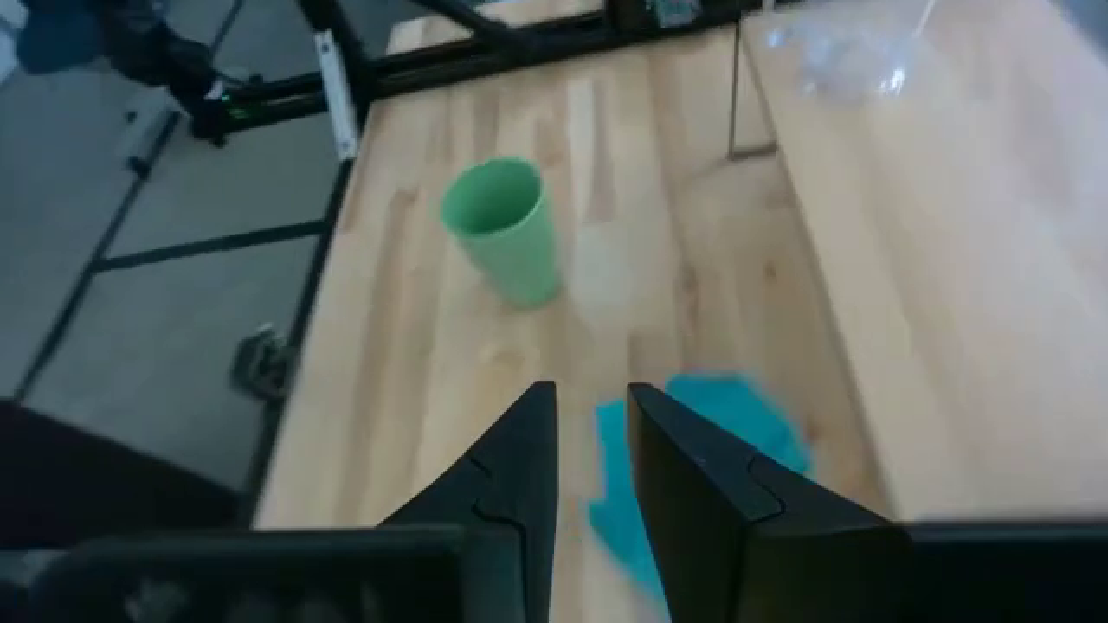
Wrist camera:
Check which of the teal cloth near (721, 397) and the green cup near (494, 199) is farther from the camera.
The green cup is further.
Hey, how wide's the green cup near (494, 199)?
Approximately 71 mm.
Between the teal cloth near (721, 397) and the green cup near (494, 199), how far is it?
~245 mm
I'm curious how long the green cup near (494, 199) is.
Probably 128 mm.
